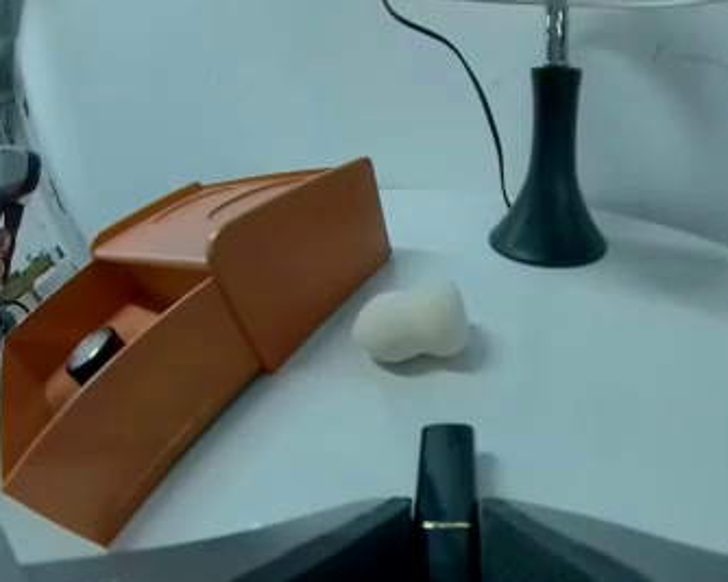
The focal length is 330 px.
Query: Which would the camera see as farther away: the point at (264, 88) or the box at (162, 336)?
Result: the point at (264, 88)
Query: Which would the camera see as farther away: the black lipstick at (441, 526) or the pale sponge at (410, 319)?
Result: the pale sponge
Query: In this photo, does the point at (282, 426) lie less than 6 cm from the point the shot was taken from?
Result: no
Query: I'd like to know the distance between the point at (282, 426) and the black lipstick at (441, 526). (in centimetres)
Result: approx. 9.0 cm
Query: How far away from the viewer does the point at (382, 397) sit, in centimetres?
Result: approx. 15.2 cm
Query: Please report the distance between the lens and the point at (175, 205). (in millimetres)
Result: approx. 334 mm
